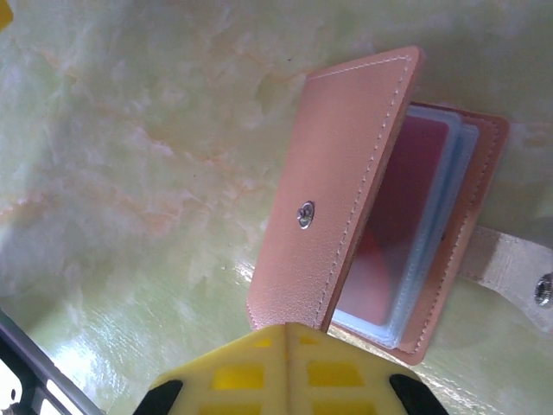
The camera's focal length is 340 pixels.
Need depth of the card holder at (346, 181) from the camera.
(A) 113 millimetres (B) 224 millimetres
(A)
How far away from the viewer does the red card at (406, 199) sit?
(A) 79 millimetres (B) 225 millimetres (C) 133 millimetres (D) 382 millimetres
(C)
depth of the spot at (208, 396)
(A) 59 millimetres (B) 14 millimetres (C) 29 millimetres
(A)
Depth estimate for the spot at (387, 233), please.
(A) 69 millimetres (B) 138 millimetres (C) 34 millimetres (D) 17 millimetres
(B)
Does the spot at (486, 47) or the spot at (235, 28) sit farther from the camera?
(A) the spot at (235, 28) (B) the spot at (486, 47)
(A)
